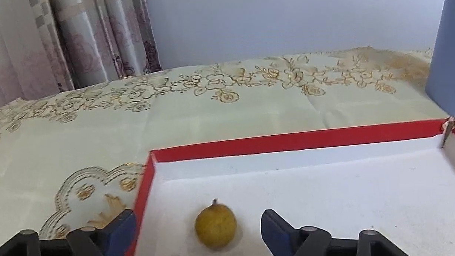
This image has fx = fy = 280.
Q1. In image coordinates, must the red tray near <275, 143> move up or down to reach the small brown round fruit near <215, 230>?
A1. down

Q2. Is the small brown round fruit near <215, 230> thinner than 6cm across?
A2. yes

